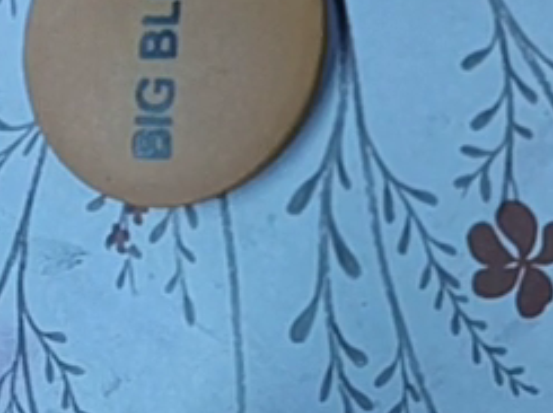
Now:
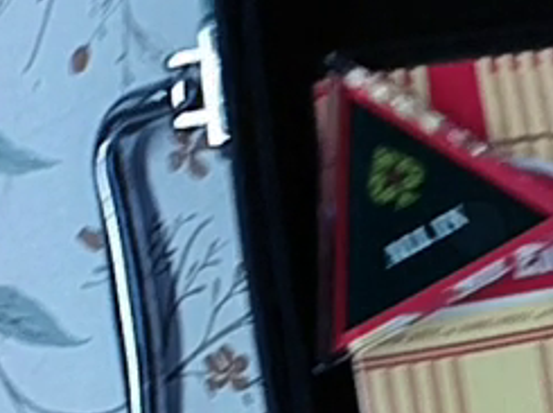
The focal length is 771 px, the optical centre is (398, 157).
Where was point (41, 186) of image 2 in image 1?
out of view
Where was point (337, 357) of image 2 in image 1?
out of view
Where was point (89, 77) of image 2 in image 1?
out of view
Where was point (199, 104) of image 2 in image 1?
out of view
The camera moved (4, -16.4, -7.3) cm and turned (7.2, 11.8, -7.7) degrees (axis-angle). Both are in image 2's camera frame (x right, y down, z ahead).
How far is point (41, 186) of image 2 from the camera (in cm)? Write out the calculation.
In image 1: out of view, so can't triangulate
Depth by eye ≈ 19.4 cm
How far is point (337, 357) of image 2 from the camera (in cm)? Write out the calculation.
In image 1: out of view, so can't triangulate
Depth by eye ≈ 16.3 cm
